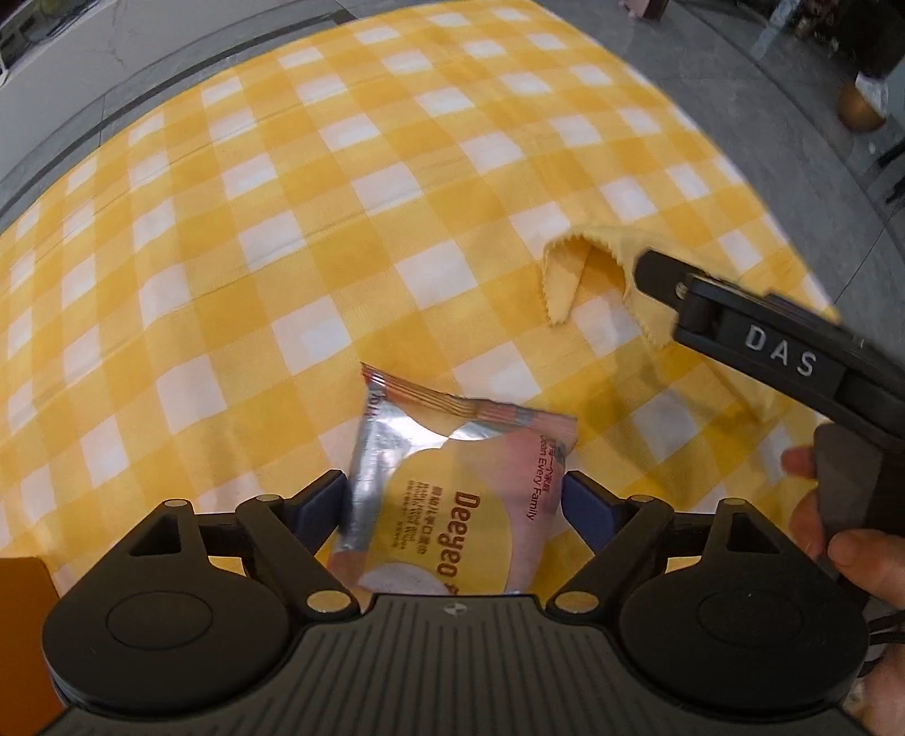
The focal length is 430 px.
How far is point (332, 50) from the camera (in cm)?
22.6
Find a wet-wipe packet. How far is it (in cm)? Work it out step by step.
Pixel: (453, 481)
Endpoints: (349, 478), (549, 528)
Size in the image = sqrt((549 - 349)^2 + (528 - 478)^2) = 206 px
True size ≈ 6.4 cm
Distance = focal length * true size / size in the image = 430 * 6.4 / 206 = 13.4 cm
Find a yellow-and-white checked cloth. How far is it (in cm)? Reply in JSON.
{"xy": [362, 192], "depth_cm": 19.2}
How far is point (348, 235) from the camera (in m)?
0.185
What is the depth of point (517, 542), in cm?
12.0
